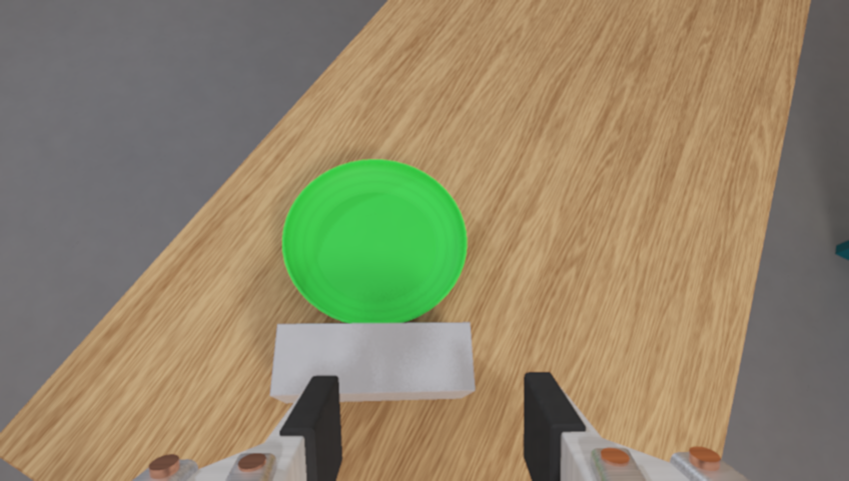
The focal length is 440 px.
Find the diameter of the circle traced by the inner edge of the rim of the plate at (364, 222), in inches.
7.2 inches
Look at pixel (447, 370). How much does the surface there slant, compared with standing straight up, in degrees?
90°
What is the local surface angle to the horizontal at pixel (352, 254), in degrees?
0°
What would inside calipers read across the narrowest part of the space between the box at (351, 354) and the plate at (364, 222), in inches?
0.3 inches
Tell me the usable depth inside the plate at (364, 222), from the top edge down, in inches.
0.8 inches
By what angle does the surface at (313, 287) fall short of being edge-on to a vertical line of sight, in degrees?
63°
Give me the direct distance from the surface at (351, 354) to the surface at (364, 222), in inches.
6.5 inches
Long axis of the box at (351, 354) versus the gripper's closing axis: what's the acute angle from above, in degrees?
1°
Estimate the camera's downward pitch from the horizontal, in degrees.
65°
